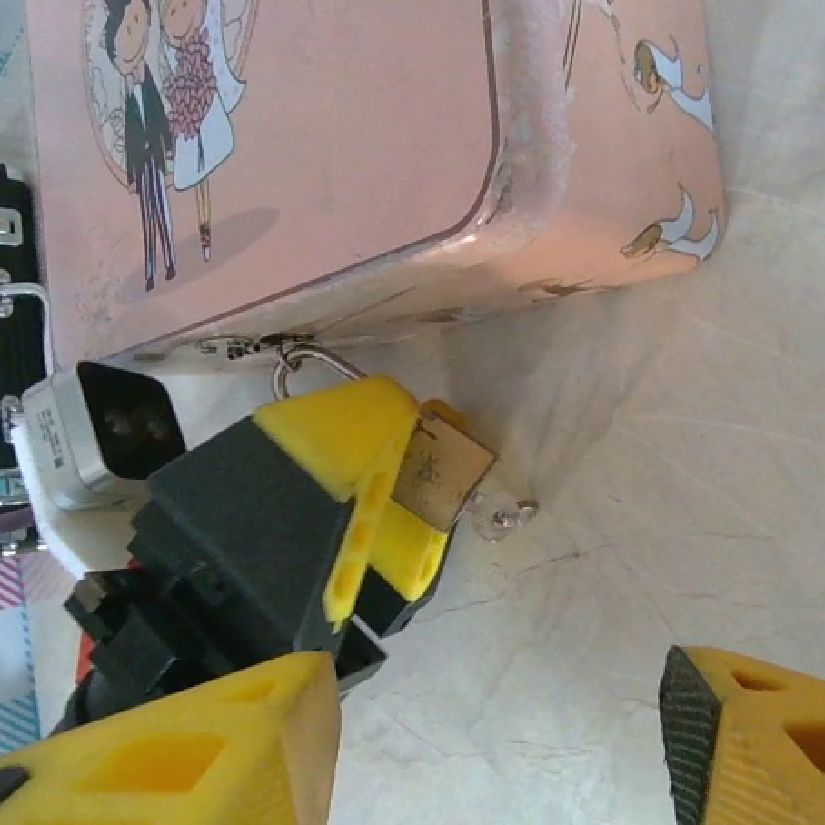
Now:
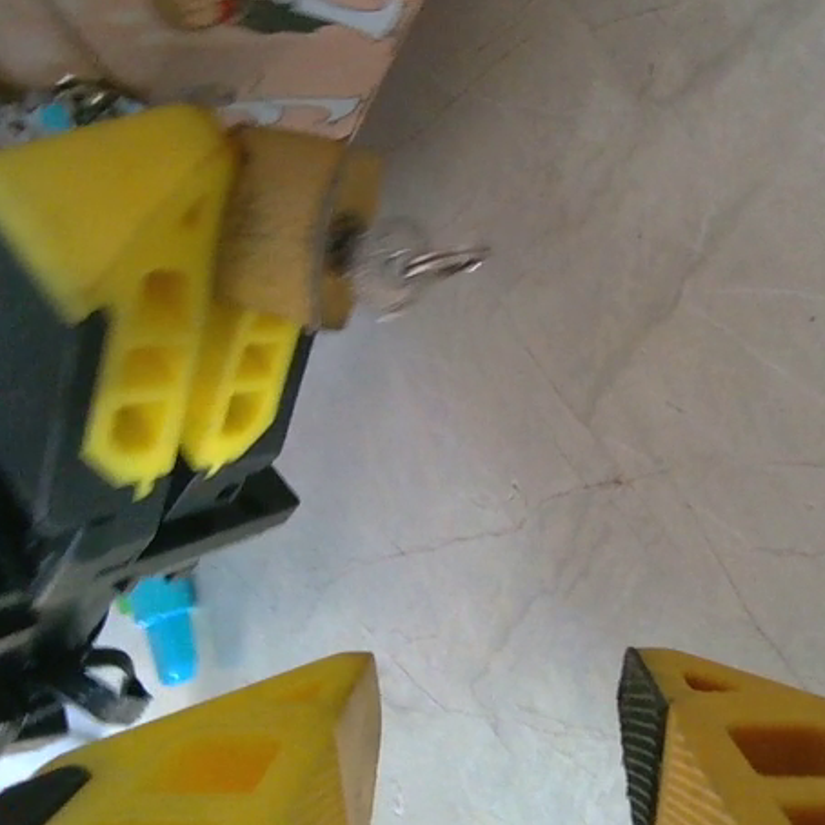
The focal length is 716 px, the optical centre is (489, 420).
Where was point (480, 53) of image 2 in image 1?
hidden
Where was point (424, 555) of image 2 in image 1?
[419, 626]
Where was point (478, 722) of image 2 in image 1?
[476, 760]
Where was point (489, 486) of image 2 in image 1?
[474, 565]
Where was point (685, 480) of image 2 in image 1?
[626, 550]
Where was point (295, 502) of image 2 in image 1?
moved
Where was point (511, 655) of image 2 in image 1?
[501, 699]
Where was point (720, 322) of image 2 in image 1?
[641, 438]
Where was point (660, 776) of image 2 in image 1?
on the gripper
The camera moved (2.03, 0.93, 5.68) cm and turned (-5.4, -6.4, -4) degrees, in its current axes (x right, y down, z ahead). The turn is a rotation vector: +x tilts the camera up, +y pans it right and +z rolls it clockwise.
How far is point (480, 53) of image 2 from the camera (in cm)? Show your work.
Match in image 1: hidden, so can't triangulate
Estimated depth ≈ 18.9 cm
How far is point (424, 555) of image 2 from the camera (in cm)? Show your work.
Match in image 1: (419, 626)
Lens distortion: small
Corrected for the turn = (419, 626) rotated by (5.4, 6.4, 4) degrees = (488, 551)
Shift in x = 488 - 424 = 64 px
Pixels from centre = 488 - 489 = -1 px
Depth = (focal length × move right - pixels from centre × move ahead) / shift = (716 × 2.03 - (-1) × 5.68) / 64 = (1453.48 - (-5.68)) / 64 = 1459.16 / 64 = 22.8 cm
